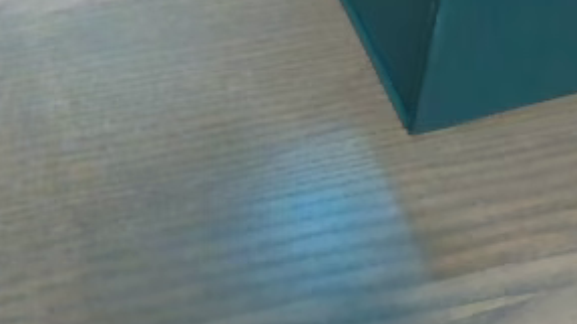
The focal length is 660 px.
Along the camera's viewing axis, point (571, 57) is 23.3 centimeters out.
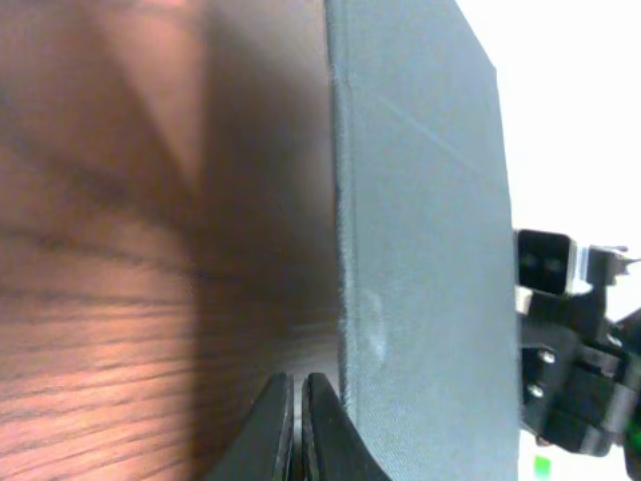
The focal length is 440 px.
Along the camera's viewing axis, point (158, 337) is 14.0 centimeters out.
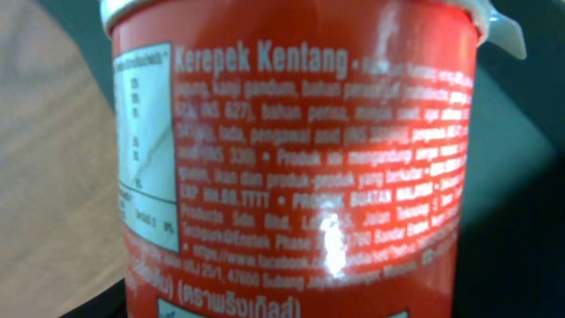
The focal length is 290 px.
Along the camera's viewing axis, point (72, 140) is 22.3 centimeters out.
